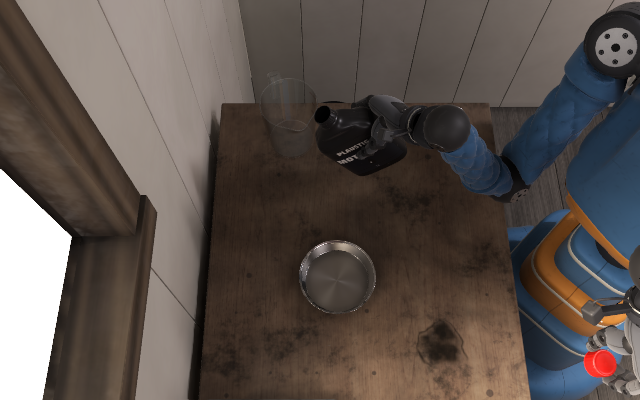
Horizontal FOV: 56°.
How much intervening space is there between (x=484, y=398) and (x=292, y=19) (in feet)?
4.310

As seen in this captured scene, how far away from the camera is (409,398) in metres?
1.119

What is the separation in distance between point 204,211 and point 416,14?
40.43 inches

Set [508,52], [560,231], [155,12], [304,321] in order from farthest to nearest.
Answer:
[508,52] → [560,231] → [304,321] → [155,12]

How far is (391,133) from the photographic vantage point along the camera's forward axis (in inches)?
35.67

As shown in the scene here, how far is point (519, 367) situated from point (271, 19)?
1313 millimetres

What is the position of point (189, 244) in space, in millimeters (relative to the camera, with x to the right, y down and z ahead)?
(-252, 86, 1163)

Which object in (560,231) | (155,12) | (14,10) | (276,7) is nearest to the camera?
(14,10)

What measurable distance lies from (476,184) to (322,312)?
1.275ft

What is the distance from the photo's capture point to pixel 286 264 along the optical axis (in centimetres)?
122.7

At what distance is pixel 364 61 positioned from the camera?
7.001ft

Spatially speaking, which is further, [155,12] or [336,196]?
[336,196]

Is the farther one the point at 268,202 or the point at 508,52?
the point at 508,52

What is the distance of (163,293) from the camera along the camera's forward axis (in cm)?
96.8

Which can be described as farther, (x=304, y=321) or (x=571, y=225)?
(x=571, y=225)

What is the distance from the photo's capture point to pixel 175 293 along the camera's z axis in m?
1.049

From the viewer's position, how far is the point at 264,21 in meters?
1.944

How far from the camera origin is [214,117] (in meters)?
1.442

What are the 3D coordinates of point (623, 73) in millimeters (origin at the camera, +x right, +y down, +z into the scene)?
(473, -197, 937)

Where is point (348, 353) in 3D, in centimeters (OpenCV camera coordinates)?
(5.5, 29.4, 115.3)

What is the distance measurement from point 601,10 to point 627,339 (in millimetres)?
1454

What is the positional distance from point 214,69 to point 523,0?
102.2 cm

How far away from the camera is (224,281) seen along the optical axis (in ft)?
3.978
